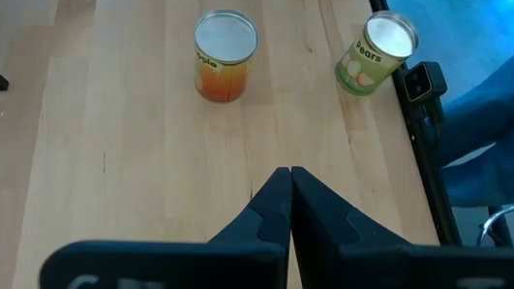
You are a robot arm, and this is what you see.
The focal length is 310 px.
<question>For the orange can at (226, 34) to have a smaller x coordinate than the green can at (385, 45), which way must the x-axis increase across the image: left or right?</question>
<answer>Right</answer>
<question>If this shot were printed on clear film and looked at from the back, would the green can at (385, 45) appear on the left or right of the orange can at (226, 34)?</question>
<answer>Left</answer>
